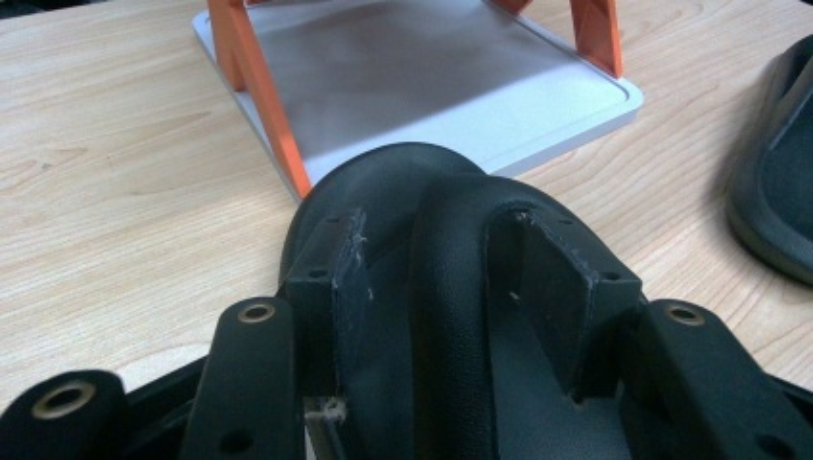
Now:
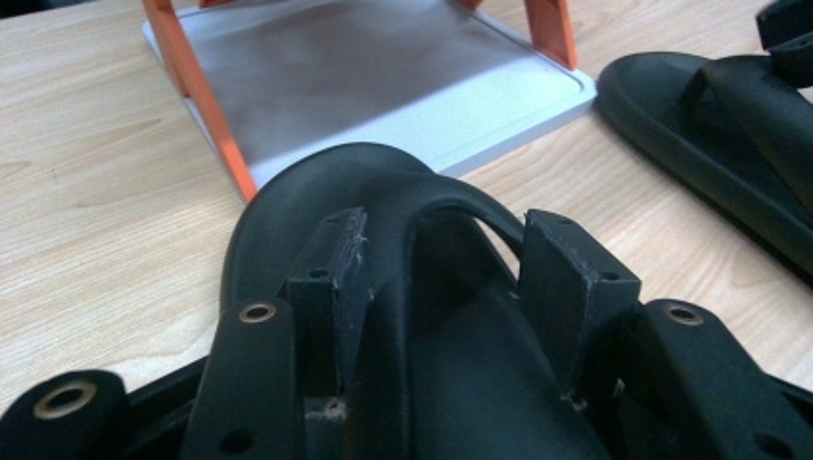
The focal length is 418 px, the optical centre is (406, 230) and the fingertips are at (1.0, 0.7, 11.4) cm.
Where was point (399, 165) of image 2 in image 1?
[452, 166]
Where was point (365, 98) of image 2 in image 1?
[412, 99]
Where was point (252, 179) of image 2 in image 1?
[306, 173]
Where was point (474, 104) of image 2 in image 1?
[520, 109]
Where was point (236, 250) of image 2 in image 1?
[294, 242]
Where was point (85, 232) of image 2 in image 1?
[140, 219]
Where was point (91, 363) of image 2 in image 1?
[149, 346]
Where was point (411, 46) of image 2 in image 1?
[454, 49]
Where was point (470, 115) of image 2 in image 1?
[516, 120]
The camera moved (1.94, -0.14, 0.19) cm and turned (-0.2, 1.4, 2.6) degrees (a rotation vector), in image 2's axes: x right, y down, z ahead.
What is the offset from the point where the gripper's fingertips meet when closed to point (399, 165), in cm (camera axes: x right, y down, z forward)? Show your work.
Same point in image 1: (452, 166)
Lens distortion: small
Without the rotation = (452, 166) rotated by (0.2, -1.4, -2.6) degrees = (439, 163)
Disparity in x = 439 - 399 = 40 px
Pixels from centre = 439 - 406 = 33 px
Depth = (focal length * move right - pixels from centre * move ahead) / disparity = (418 * 1.94 - 33 * 0.19) / 40 = (810.92 - 6.27) / 40 = 804.65 / 40 = 20.1 cm
Right of the camera = (x - centre x) * depth / focal length = (399 - 406) * 20.1 / 418 = -0.3 cm
Down from the camera = (y - centre y) * depth / focal length = (165 - 230) * 20.1 / 418 = -3.1 cm
Offset = (right, down, depth) - fingertips = (-0.3, -3.1, 20.1) - (1.0, 0.7, 11.4) = (-1.3, -3.8, 8.7) cm
Would the fingertips close on that exact spot? no
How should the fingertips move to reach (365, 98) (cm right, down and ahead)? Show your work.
Same point in image 1: (412, 99)
Lens distortion: small
Without the rotation = (412, 99) rotated by (0.2, -1.4, -2.6) degrees = (396, 97)
Disparity in x = 396 - 365 = 31 px
Pixels from centre = 396 - 406 = -10 px
Depth = (focal length * move right - pixels from centre * move ahead) / disparity = (418 * 1.94 - (-10) * 0.19) / 31 = (810.92 - (-1.9)) / 31 = 812.82 / 31 = 26.2 cm
Right of the camera = (x - centre x) * depth / focal length = (365 - 406) * 26.2 / 418 = -2.6 cm
Down from the camera = (y - centre y) * depth / focal length = (98 - 230) * 26.2 / 418 = -8.3 cm
Offset = (right, down, depth) - fingertips = (-2.6, -8.3, 26.2) - (1.0, 0.7, 11.4) = (-3.6, -9.0, 14.8) cm
Would the fingertips close on that exact spot? no
